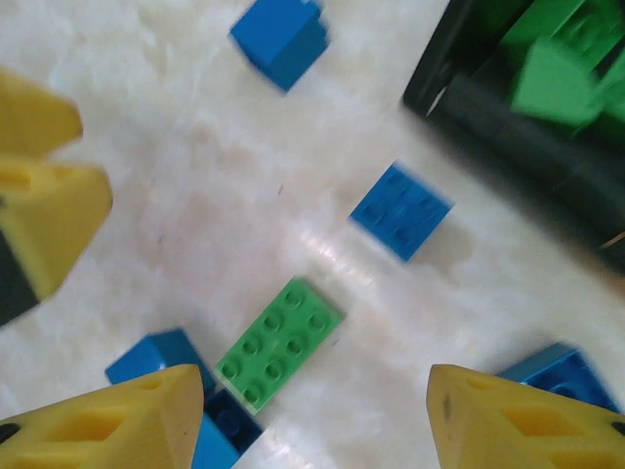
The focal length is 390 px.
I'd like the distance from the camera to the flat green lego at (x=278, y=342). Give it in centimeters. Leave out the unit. 18.7
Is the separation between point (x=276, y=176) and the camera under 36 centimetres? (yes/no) Yes
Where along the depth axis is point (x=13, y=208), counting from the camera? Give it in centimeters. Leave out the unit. 9.1
